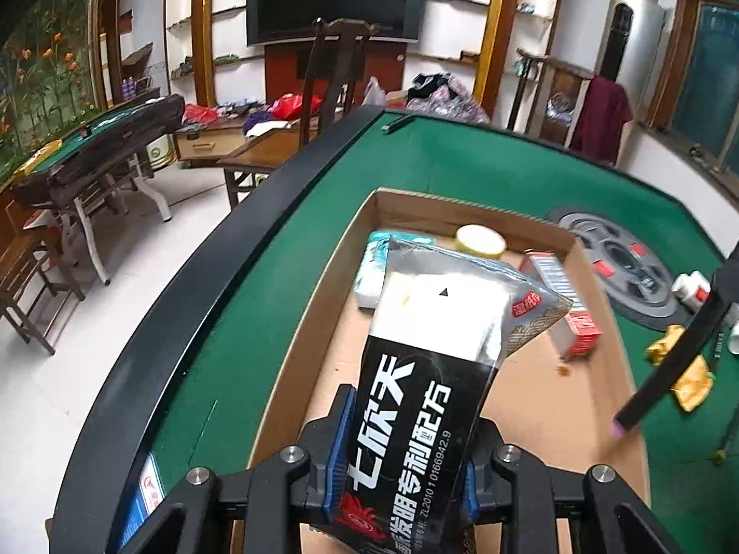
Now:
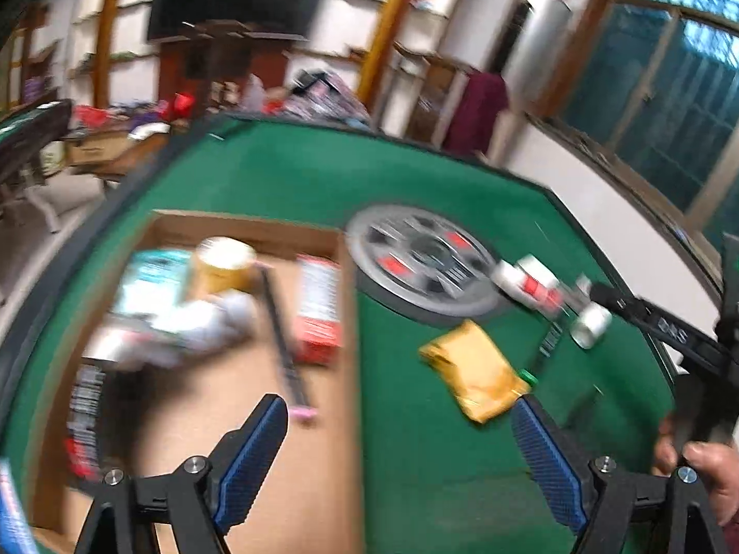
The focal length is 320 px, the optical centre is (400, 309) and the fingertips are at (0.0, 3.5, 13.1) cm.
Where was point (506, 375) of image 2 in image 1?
[703, 372]
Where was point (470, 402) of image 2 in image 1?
[683, 394]
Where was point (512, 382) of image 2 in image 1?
[705, 379]
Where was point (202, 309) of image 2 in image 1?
[499, 290]
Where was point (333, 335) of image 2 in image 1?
[597, 327]
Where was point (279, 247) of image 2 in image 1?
[510, 239]
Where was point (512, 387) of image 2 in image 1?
[706, 383]
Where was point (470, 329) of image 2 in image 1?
[677, 331]
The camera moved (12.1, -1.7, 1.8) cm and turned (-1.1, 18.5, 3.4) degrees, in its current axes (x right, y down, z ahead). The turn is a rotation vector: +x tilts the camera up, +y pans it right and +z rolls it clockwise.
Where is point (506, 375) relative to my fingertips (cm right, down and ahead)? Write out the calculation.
In image 1: (703, 372)
Lens distortion: too large to triangulate
Depth ≈ 25.2 cm
Right of the camera ≈ 8.8 cm
Down from the camera ≈ 5.5 cm
From the fingertips = (right, down, depth) − fingertips = (8.8, 5.5, 25.2) − (0.0, 3.5, 13.1) = (8.8, 2.0, 12.1) cm
If I closed now, would that point be between the fingertips? no
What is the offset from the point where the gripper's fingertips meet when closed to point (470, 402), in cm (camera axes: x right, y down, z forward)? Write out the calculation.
In image 1: (683, 394)
Lens distortion: too large to triangulate
Depth ≈ 23.7 cm
Right of the camera ≈ 5.4 cm
Down from the camera ≈ 7.2 cm
From the fingertips = (right, down, depth) − fingertips = (5.4, 7.2, 23.7) − (0.0, 3.5, 13.1) = (5.4, 3.7, 10.6) cm
If I closed now, would that point be between the fingertips? no
